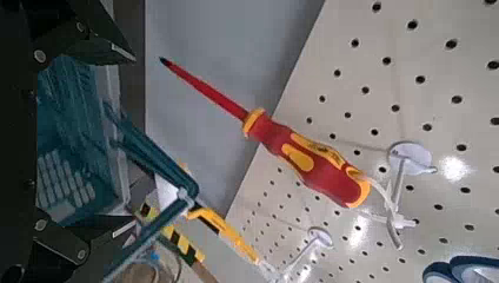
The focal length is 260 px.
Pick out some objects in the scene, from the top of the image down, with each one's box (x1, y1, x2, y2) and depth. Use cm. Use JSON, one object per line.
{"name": "red and yellow screwdriver", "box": [160, 58, 371, 208], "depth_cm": 17.2}
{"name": "white pegboard hook", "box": [361, 142, 437, 250], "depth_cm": 22.7}
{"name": "yellow hand tool", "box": [186, 208, 260, 265], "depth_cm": 32.2}
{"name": "white pegboard hook", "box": [271, 226, 333, 283], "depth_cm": 34.5}

